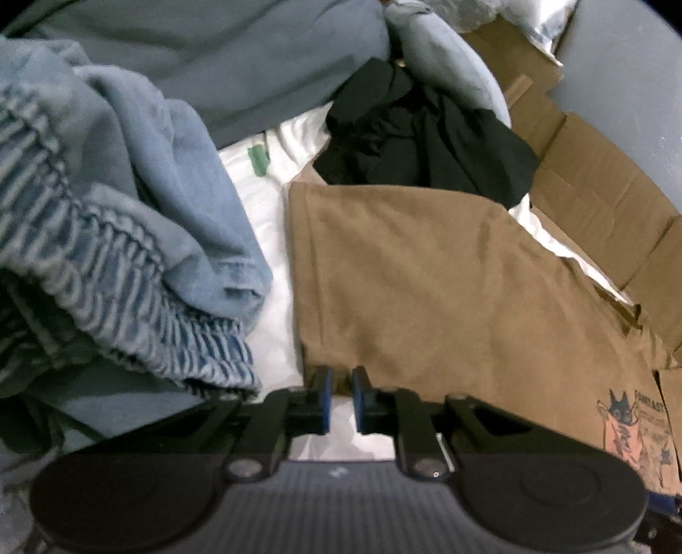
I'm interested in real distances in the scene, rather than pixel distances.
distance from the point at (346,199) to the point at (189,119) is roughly 14.4 cm
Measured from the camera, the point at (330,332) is 18.1 cm away.
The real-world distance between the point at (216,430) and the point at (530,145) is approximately 65.2 cm.
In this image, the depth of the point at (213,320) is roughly 13.7 cm.
